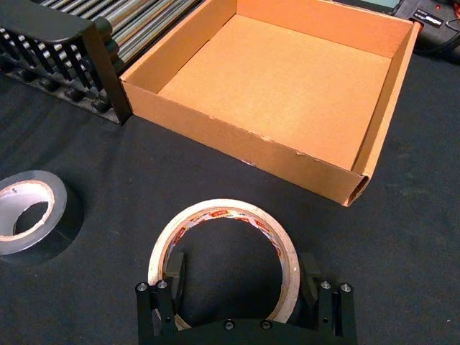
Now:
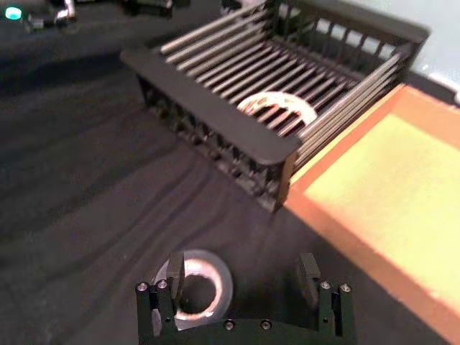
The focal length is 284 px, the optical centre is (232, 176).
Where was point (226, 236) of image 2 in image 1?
[70, 158]
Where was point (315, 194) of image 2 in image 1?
[166, 97]
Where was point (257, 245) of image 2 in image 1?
[106, 157]
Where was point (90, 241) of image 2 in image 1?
out of view
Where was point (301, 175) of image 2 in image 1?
[133, 71]
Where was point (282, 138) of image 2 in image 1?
[77, 16]
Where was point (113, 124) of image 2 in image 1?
out of view
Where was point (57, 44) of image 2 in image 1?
out of view
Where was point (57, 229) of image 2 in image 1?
out of view
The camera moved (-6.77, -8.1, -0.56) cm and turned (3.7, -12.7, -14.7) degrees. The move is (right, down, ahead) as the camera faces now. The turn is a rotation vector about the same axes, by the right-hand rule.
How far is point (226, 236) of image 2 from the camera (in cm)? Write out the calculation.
Match in image 1: (70, 158)
Lens distortion: small
Corrected for the turn = (70, 158) rotated by (-3.7, 12.7, 14.7) degrees = (152, 148)
Shift in y = 148 − 236 = -88 px
Pixels from centre = 148 − 176 = -28 px
Depth = (focal length × move down − pixels from centre × move ahead) ÷ shift = (284 × (-8.1) − (-28) × (-0.56)) ÷ (-88) = (-2300.4 − 15.68) ÷ (-88) = -2316.08 ÷ (-88) = 26.3 cm
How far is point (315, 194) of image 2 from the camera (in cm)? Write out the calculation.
Match in image 1: (166, 97)
Lens distortion: small
Corrected for the turn = (166, 97) rotated by (-3.7, 12.7, 14.7) degrees = (249, 112)
Shift in y = 112 − 194 = -82 px
Pixels from centre = 112 − 176 = -64 px
Depth = (focal length × move down − pixels from centre × move ahead) ÷ shift = (284 × (-8.1) − (-64) × (-0.56)) ÷ (-82) = (-2300.4 − 35.84) ÷ (-82) = -2336.24 ÷ (-82) = 28.5 cm
